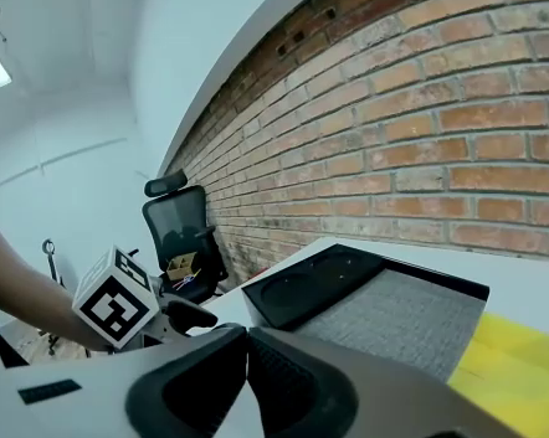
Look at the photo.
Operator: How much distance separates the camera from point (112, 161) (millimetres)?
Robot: Close to 1815 millimetres.
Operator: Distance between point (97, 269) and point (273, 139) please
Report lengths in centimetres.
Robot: Estimated: 64.2 centimetres.
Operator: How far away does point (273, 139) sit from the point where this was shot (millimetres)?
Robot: Approximately 653 millimetres.
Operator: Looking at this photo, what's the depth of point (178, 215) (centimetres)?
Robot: Looks like 124.2 centimetres.
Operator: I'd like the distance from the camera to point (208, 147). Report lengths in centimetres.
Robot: 104.7 centimetres, roughly.
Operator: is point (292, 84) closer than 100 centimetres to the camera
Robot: Yep
